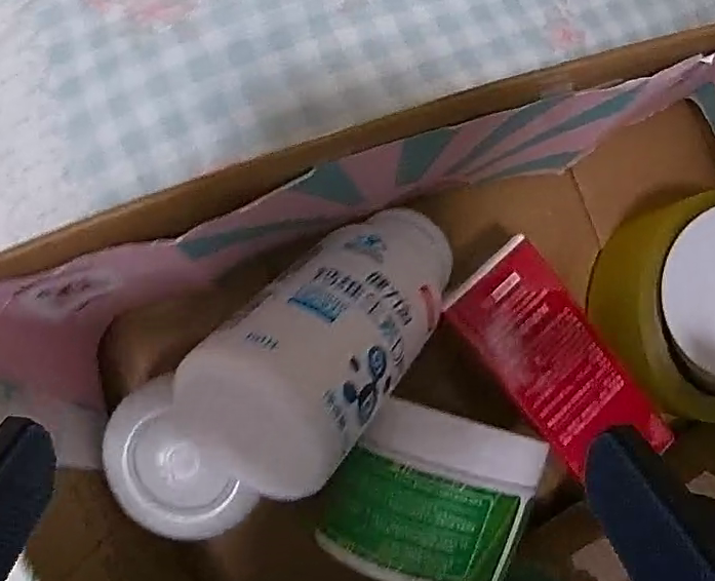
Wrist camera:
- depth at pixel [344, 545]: 19.2 cm.
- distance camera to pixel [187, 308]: 23.7 cm.
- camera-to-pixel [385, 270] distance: 19.0 cm.
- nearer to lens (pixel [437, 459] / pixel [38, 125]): Pixel [437, 459].
